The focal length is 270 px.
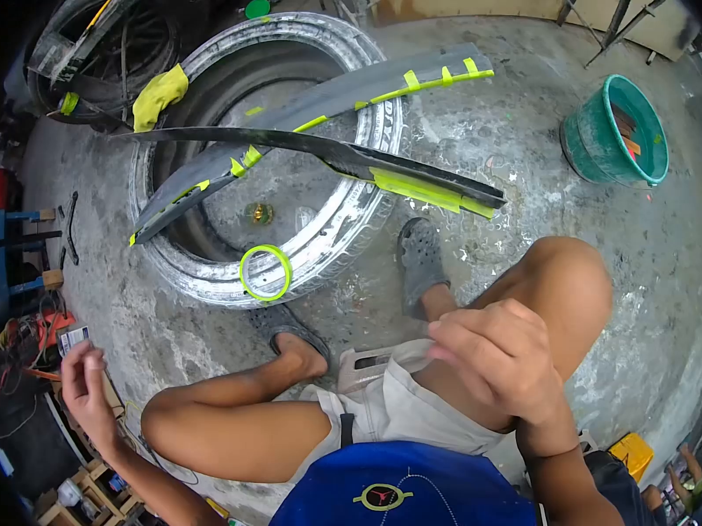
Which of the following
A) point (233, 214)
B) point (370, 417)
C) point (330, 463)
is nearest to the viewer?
point (330, 463)

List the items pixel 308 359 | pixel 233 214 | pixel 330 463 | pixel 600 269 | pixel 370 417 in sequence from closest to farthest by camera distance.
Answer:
pixel 600 269, pixel 330 463, pixel 370 417, pixel 308 359, pixel 233 214

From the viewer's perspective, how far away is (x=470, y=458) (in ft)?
0.979

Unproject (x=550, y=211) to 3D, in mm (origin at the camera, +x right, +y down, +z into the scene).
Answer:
(527, -147, 566)

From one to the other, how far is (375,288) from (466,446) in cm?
42.7

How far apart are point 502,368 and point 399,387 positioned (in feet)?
0.832

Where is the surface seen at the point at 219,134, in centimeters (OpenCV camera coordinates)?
(-21.1, -20.5, 35.6)

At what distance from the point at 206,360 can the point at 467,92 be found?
1.132 metres

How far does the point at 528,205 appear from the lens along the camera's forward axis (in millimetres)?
577

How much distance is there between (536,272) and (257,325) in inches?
25.59

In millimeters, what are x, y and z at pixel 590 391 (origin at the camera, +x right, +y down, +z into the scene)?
(821, 436, 569)

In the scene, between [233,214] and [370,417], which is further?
[233,214]

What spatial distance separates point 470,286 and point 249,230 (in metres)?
0.599

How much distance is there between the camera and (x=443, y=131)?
592 millimetres

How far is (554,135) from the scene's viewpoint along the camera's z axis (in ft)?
1.759

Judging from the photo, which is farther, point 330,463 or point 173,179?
point 173,179

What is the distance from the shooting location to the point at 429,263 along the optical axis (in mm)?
569

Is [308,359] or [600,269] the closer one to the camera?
[600,269]

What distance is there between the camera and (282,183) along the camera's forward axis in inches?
26.43

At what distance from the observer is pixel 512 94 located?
544 mm

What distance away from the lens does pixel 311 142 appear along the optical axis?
0.337 meters

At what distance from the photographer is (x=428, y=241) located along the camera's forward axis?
0.556 meters

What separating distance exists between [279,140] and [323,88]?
0.133m
